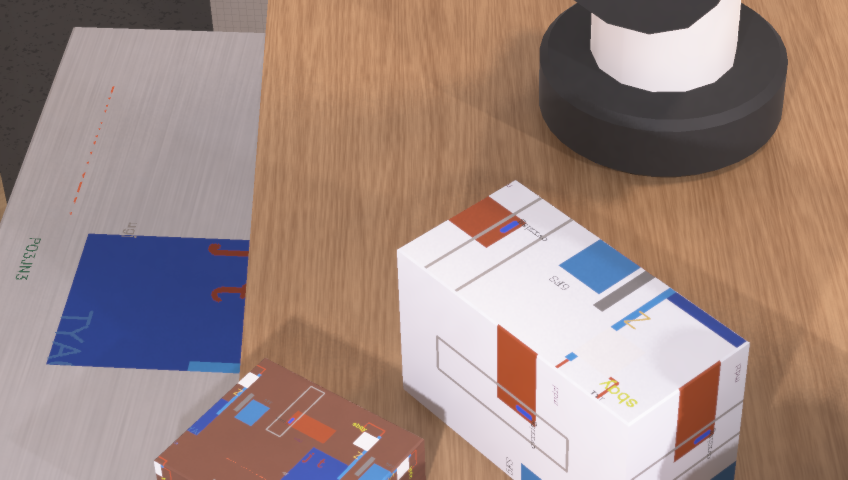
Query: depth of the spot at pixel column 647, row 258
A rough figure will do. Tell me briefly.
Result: The camera is 92 cm from the spot at pixel column 647, row 258.
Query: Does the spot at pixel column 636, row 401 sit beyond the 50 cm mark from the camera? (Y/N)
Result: Y
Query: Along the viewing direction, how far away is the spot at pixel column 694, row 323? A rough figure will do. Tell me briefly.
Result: Looks like 77 cm.
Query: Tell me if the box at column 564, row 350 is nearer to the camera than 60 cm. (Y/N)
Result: N
